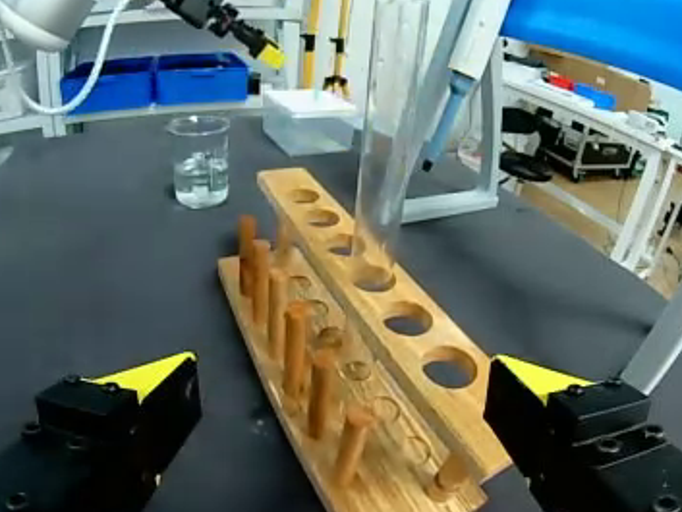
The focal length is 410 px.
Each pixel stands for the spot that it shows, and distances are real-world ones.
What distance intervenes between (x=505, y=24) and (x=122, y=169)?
47.3cm

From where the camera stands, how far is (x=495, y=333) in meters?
0.288

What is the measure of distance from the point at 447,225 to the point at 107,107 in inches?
63.46

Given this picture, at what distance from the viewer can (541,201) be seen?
249.7 centimetres

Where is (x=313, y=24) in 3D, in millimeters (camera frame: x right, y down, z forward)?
(-121, -994, 1555)

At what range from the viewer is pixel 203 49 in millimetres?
1970

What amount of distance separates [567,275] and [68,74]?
6.668ft

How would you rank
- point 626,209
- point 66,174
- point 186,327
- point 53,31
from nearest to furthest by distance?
point 186,327
point 53,31
point 66,174
point 626,209

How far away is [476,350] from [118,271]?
281 millimetres

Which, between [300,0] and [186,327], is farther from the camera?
[300,0]

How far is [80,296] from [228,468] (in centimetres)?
18.4

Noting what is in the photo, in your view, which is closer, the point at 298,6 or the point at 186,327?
the point at 186,327

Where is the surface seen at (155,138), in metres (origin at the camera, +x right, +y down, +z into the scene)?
(-0.291, -0.179, 0.572)

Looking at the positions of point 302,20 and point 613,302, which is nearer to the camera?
point 613,302

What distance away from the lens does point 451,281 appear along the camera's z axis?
1.114 feet

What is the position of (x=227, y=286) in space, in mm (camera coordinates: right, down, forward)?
(-83, 23, 290)

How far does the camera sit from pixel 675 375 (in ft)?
0.793

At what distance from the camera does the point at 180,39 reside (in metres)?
1.886

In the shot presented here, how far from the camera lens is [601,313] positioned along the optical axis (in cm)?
31.0

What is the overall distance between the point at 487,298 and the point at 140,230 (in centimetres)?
32.1

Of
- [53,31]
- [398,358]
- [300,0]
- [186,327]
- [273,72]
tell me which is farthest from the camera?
[273,72]

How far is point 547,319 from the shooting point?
303mm

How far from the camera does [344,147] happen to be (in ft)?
1.897
